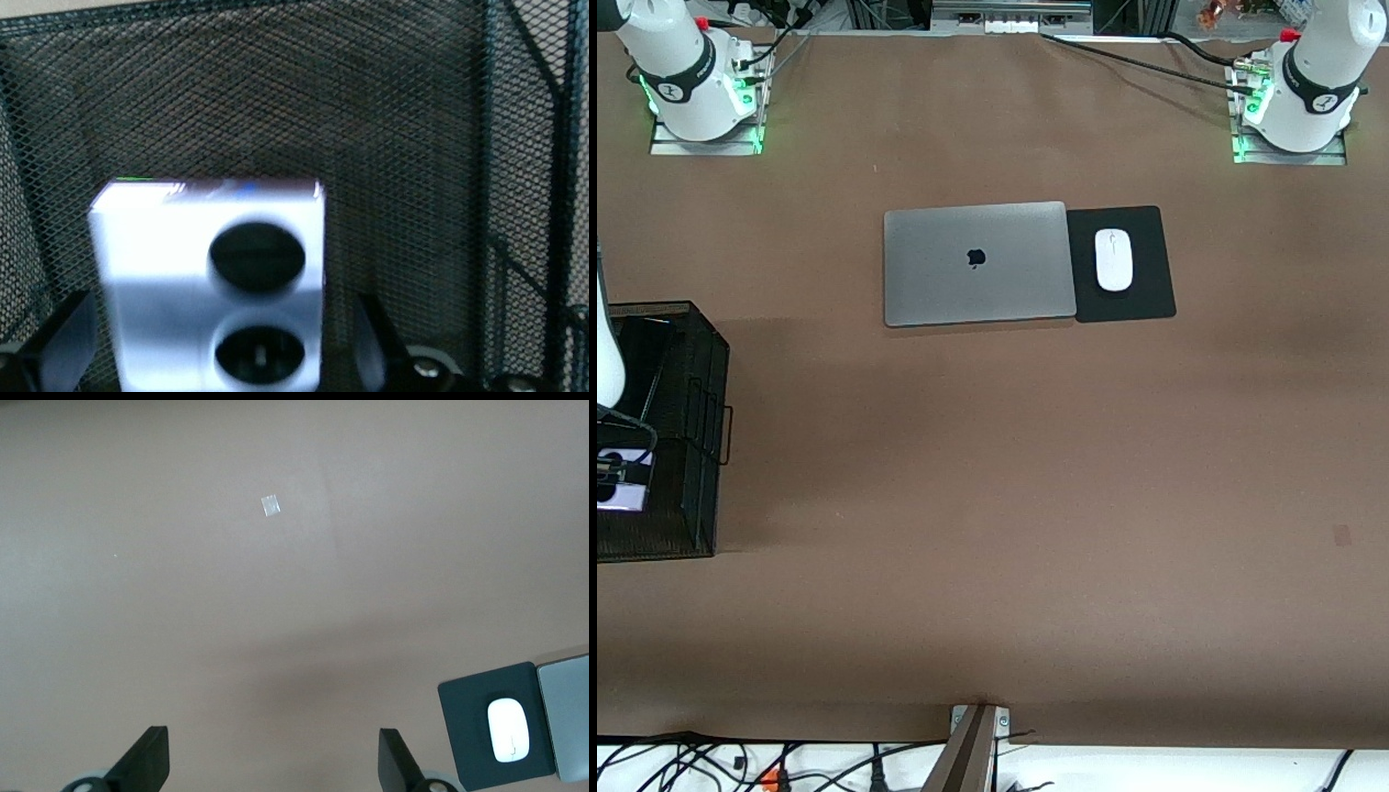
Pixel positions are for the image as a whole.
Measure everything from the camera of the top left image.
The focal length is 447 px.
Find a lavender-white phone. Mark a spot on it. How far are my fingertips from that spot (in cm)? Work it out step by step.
Where the fingertips would meet: at (228, 305), depth ≈ 16.4 cm
Lavender-white phone: at (210, 290), depth ≈ 15.1 cm
Ahead = object depth - fingertip depth = 15.1 - 16.4 = -1.3 cm
Right of the fingertips ≈ -0.6 cm
Down from the fingertips ≈ -1.0 cm
Total distance = sqrt(ahead^2 + right^2 + down^2) = sqrt((-1.3)^2 + (-0.6)^2 + (-1.0)^2) = 1.7 cm
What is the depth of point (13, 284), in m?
0.214
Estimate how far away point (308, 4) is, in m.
0.211
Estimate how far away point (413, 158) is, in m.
0.230
